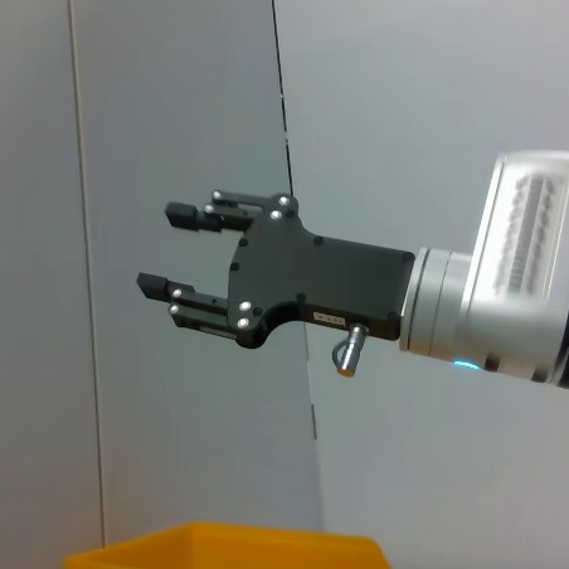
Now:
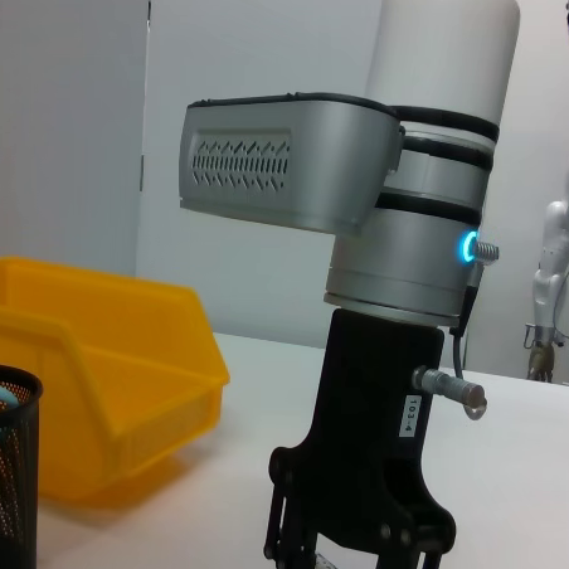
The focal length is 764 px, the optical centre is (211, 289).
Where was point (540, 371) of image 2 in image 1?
out of view
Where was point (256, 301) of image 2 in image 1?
[453, 542]
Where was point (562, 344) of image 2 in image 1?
out of view
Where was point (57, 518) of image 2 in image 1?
out of view
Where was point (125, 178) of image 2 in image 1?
[297, 428]
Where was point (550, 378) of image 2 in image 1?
out of view
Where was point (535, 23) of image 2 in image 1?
out of view
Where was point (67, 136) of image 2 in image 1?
[237, 398]
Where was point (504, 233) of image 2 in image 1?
out of view
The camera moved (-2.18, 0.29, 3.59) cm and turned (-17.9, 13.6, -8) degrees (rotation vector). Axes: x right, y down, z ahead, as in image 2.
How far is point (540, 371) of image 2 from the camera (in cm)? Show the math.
Match in image 1: out of view, so can't triangulate
Depth by eye ~ 230.1 cm
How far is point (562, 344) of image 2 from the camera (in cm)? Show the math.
Match in image 1: out of view, so can't triangulate
Depth by eye ~ 222.6 cm
